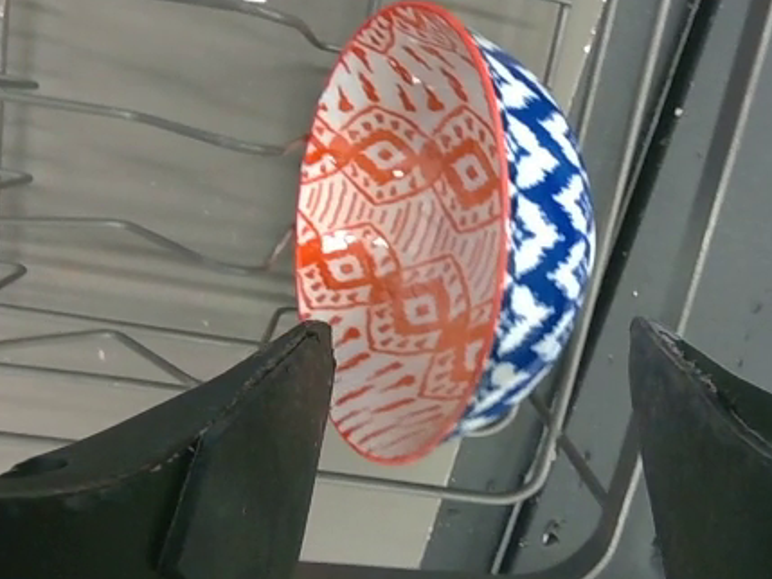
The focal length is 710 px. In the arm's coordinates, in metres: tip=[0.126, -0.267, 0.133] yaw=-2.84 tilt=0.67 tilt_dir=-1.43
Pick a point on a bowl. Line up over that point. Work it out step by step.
Bowl: pixel (429, 238)
Where the gripper would land: (478, 337)
Offset right in the image ≈ -0.008 m
Offset up in the image ≈ 0.012 m
Image right, in the arm's axes = (cos(yaw), sin(yaw)) = (cos(-2.84), sin(-2.84)) = (-0.955, -0.297)
Image up, in the arm's axes = (-sin(yaw), cos(yaw)) = (0.297, -0.955)
Move = offset right × image right + offset up × image up = -0.008 × (-0.955, -0.297) + 0.012 × (0.297, -0.955) = (0.011, -0.009) m
New position = tip + move = (0.126, -0.267) + (0.011, -0.009) = (0.137, -0.276) m
Distance to move = √(0.011² + (-0.009)²) = 0.014 m
Already lined up (within 0.02 m)? 0.014 < 0.02, so yes
